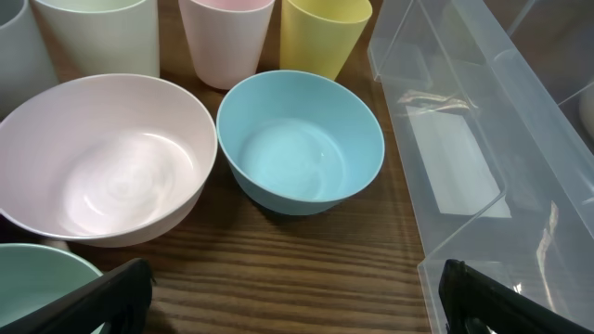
The gap from the gripper tips to the grey cup is around 217 millimetres.
Laterally, the light blue bowl seen at [300, 131] lies away from the gripper tips by 3 millimetres to the right.
